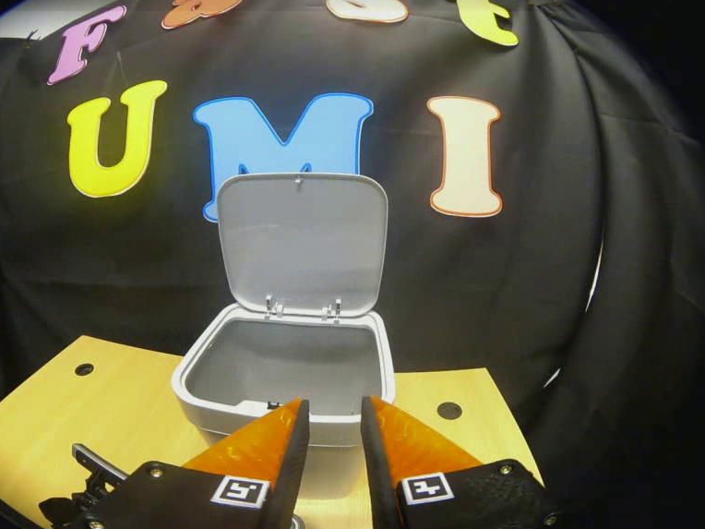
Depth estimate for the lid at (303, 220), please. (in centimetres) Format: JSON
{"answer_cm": 31.9}
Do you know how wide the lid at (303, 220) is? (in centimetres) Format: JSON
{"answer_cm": 19.3}
